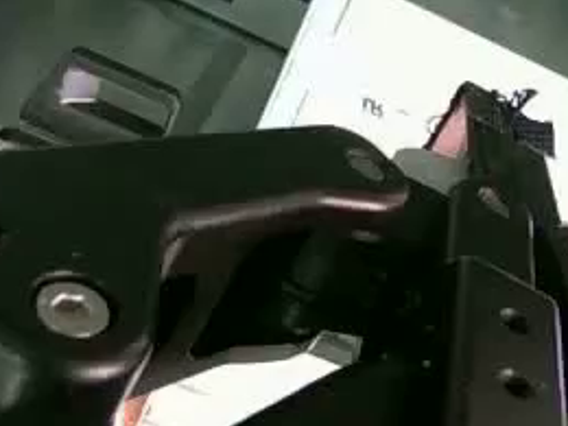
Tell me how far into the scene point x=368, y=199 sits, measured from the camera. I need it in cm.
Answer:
10.8cm
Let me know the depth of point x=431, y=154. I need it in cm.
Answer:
13.7cm
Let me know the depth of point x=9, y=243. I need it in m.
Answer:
0.080m
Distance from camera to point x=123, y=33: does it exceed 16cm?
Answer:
yes
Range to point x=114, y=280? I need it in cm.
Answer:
8.0cm
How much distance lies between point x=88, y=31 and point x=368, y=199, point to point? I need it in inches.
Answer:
9.4in
